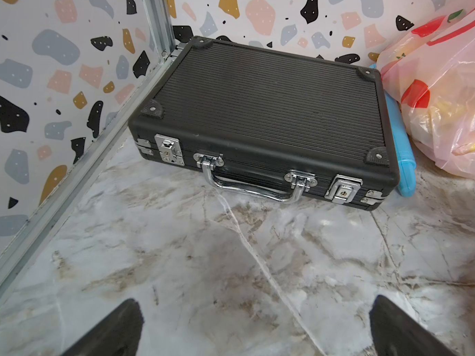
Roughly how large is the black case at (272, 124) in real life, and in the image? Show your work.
Real span ≈ 28.5 cm
Opposite edges: (142, 99), (395, 148)
Apparent span = √((395 − 142)² + (148 − 99)²) = 258 px
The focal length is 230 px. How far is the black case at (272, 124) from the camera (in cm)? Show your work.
Distance = focal length × real span / apparent span = 230 × 28.5 / 258 = 25.4 cm
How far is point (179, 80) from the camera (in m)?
0.288
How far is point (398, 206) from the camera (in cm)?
27.6
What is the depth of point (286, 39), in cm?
45.2
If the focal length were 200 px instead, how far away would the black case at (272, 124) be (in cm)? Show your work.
Distance = focal length × real span / apparent span = 200 × 28.5 / 258 = 22.1 cm
